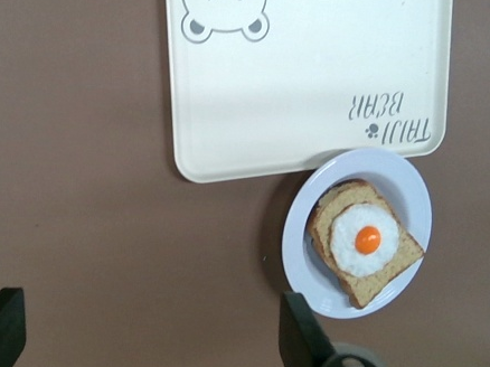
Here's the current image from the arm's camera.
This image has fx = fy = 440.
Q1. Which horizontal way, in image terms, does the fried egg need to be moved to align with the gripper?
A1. Left

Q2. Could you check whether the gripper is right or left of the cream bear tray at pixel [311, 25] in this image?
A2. Left

